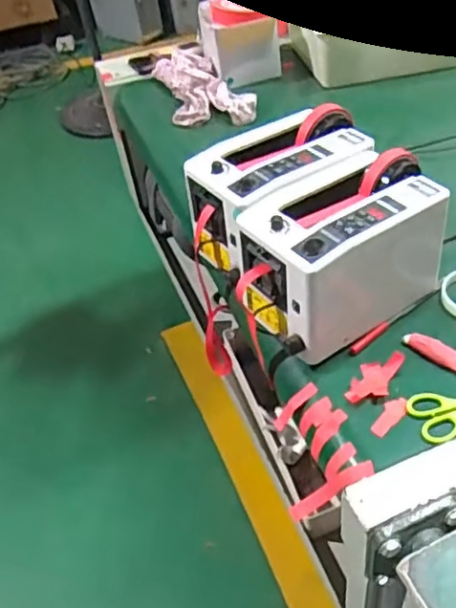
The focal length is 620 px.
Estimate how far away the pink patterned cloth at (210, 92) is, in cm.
120.2
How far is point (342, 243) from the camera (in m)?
0.665
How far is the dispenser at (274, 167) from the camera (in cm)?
81.7
